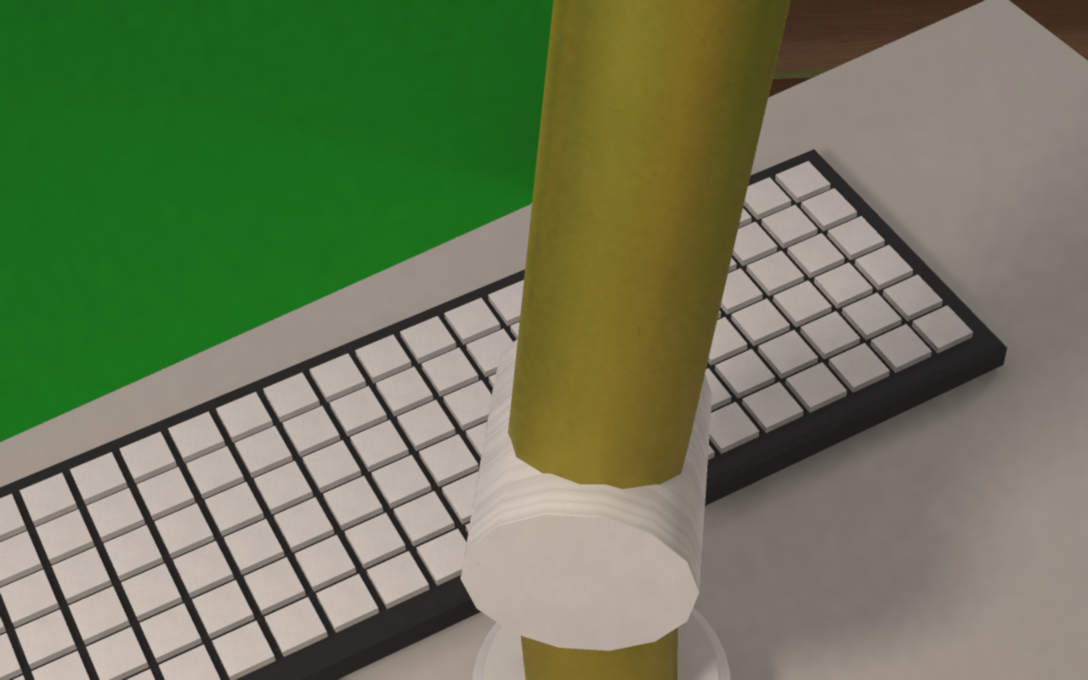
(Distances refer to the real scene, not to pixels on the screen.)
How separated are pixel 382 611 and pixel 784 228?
0.759 feet

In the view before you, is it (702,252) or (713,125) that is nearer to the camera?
(713,125)

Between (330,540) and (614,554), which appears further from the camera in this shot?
(330,540)

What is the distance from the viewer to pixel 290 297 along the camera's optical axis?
179.8cm

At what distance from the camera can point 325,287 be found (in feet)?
5.921

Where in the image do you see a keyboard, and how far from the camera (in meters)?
[385, 450], 0.656 meters

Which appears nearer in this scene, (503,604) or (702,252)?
(702,252)

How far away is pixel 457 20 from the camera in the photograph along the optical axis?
2081 millimetres

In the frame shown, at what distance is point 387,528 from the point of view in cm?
63.3

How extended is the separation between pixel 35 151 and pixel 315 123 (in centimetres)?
30.6

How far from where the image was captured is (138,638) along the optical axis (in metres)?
0.611

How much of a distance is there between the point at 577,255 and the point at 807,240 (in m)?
0.333

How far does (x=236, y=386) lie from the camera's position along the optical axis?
27.67 inches

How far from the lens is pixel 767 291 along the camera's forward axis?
2.302ft

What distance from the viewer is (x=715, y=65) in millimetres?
354

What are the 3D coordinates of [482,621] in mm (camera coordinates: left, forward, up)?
(21, 625, -97)

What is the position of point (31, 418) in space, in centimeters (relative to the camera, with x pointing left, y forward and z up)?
(48.5, 170.9, -7.4)

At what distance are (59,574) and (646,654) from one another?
22.3 centimetres
